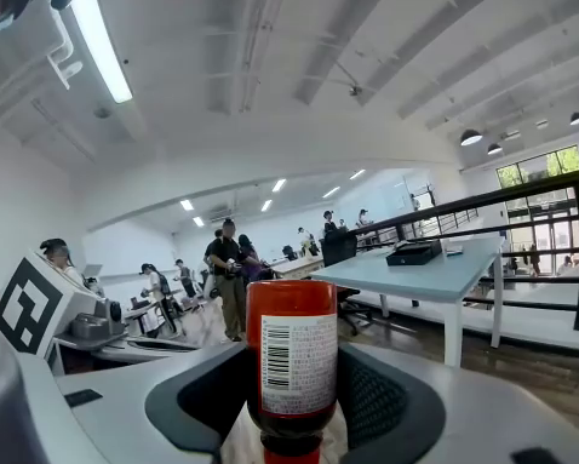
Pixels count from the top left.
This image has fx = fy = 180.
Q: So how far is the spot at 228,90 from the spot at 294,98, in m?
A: Between the spot at 228,90 and the spot at 294,98, the distance is 1.22 m.
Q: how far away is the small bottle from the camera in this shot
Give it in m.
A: Looking through the camera, the small bottle is about 0.07 m away.
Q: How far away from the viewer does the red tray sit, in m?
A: I'd need a view that shows the red tray, and this one doesn't.
